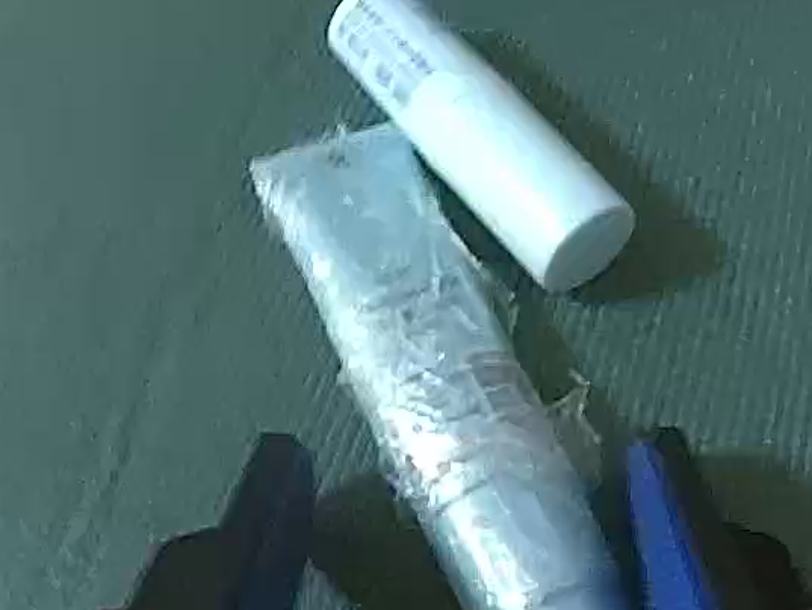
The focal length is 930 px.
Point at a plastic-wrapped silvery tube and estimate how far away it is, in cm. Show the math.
Pixel: (480, 468)
Edge pixels: (382, 446), (523, 376)
Size in the image = √((523 − 382)² + (446 − 376)²) = 157 px
Actual size ≈ 2.1 cm
Depth = focal length × actual size / size in the image = 930 × 2.1 / 157 = 12.4 cm
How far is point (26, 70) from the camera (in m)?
0.198
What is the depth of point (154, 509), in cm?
13.2
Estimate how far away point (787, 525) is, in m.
0.122
